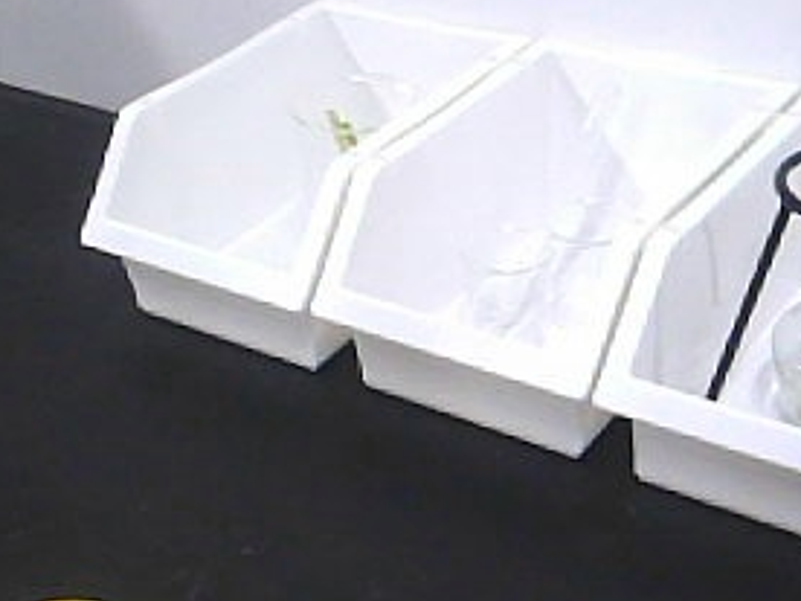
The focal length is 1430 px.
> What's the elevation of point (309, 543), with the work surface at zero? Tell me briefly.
Its height is 0 mm.
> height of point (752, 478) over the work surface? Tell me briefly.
Its height is 29 mm.
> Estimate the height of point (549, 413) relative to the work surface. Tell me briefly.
Its height is 26 mm.
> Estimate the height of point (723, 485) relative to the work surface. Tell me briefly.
It's 17 mm up.
